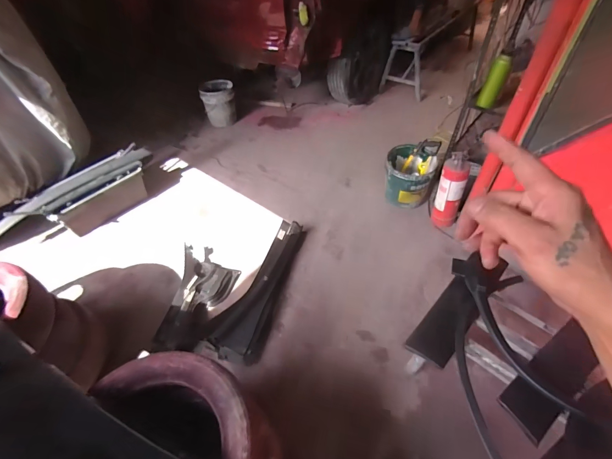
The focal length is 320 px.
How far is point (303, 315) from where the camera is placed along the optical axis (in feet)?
5.250

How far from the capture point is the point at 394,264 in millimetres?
1800

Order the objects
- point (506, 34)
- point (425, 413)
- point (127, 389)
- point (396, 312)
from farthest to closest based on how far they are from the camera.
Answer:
point (506, 34) → point (396, 312) → point (425, 413) → point (127, 389)

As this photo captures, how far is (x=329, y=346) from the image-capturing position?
4.948 feet

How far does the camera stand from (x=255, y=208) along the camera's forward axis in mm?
2019

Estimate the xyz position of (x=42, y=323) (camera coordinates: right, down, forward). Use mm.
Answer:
(-921, 329, 1112)

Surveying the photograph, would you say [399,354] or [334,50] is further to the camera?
[334,50]

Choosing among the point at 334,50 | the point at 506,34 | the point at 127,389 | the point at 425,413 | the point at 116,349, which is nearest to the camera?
the point at 127,389

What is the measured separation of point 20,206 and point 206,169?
1090mm

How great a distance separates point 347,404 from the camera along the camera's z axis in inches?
54.37

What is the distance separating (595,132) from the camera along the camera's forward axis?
3.800 ft

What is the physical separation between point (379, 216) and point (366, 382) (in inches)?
44.72

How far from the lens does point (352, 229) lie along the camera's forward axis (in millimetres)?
2064

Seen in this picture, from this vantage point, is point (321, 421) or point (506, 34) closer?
point (321, 421)

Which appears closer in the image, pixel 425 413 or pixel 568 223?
pixel 568 223

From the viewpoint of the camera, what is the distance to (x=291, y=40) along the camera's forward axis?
89.14 inches

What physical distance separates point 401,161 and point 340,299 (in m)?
0.971

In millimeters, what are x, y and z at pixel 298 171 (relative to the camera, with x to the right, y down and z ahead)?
(-66, -485, 2642)

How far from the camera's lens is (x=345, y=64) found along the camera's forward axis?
2542 millimetres

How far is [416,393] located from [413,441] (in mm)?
163

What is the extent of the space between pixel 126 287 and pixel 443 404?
1544 millimetres

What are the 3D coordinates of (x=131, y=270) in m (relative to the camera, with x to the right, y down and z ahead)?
(-0.939, 0.220, 1.710)

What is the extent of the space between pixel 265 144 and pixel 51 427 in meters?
2.233
